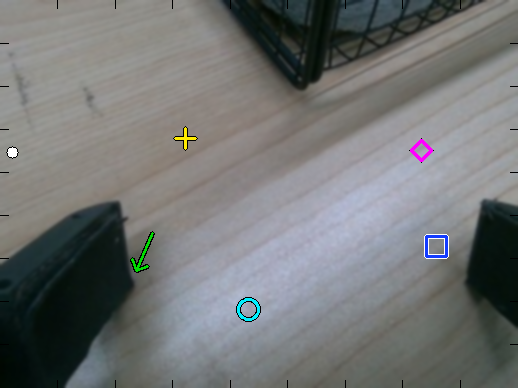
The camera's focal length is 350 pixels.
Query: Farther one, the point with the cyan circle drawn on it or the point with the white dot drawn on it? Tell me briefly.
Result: That would be the point with the white dot drawn on it.
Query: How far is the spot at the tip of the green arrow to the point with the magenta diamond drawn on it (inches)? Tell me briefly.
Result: I'd say 3.8 in.
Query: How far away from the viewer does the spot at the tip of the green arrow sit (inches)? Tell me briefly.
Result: The depth is 3.9 in.
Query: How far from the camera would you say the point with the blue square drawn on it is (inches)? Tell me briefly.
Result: The point with the blue square drawn on it sits about 4.0 in away.
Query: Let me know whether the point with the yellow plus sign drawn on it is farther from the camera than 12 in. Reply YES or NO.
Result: NO
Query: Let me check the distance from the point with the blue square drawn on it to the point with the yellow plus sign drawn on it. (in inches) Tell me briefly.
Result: That's roughly 3.4 in.
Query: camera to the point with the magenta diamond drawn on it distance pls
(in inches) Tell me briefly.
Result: Approximately 4.5 in.
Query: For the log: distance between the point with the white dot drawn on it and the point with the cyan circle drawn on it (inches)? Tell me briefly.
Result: ~3.7 in
